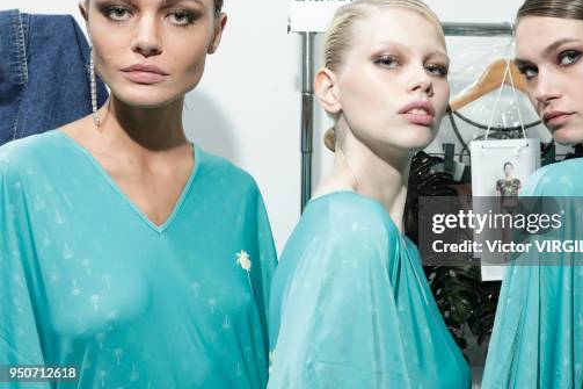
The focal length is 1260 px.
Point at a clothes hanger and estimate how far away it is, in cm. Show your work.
Position in the image: (490, 83)
Edge pixels: (450, 103), (518, 70)
Size in the image = √((518 - 450)² + (103 - 70)²) = 76 px
Actual size ≈ 13.7 cm
Depth = focal length · actual size / size in the image = 1260 · 13.7 / 76 = 227.1 cm
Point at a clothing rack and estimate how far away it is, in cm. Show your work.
Position in the image: (311, 73)
Edge pixels: (301, 124), (508, 22)
Size in the image = √((508 - 301)² + (124 - 22)²) = 231 px
Actual size ≈ 38.9 cm
Depth = focal length · actual size / size in the image = 1260 · 38.9 / 231 = 212.2 cm
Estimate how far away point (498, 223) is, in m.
2.034
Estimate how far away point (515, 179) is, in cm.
203.8
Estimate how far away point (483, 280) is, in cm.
205.0
